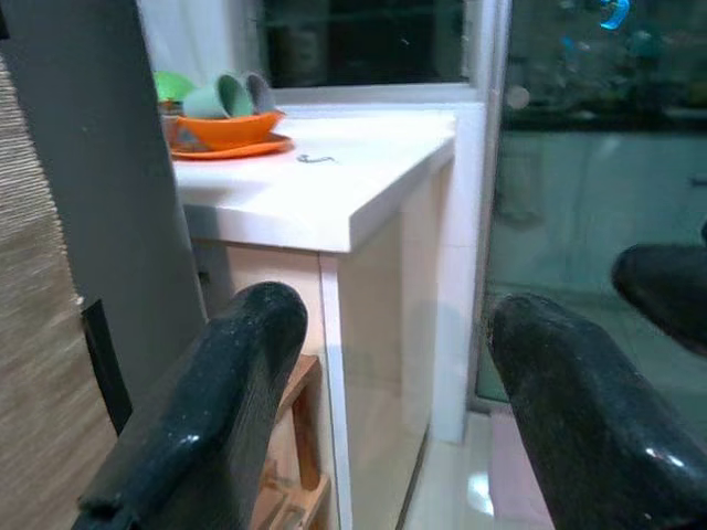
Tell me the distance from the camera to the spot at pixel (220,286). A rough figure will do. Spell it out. Forty-nine centimetres.
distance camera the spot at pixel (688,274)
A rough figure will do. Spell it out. Eleven centimetres.
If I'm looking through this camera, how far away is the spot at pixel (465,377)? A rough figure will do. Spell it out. One hundred six centimetres.
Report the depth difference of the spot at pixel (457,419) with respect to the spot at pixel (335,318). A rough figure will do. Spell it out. Sixty centimetres.
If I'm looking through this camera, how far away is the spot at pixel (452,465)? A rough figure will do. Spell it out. One hundred nine centimetres.
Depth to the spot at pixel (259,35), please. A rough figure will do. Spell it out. One hundred six centimetres.
